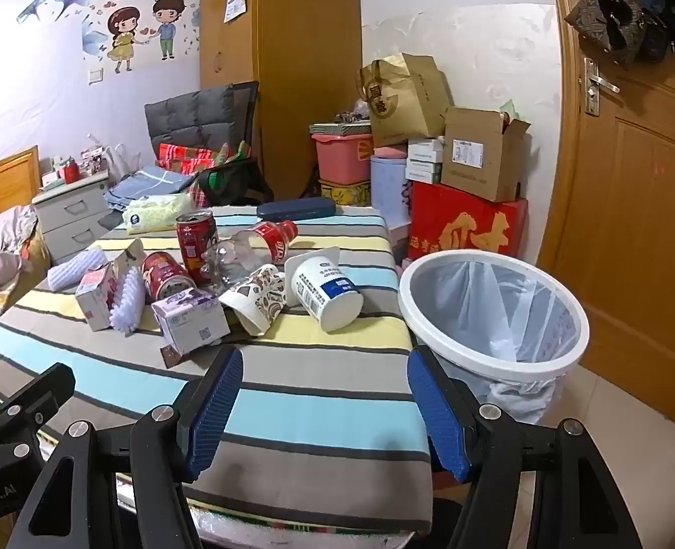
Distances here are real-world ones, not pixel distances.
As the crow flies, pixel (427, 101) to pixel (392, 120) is 14.1 cm.
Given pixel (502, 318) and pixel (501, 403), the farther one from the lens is pixel (502, 318).
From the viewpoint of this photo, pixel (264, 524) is 12.8 cm away.
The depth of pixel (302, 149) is 121.8 cm.
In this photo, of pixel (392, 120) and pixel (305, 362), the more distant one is pixel (392, 120).
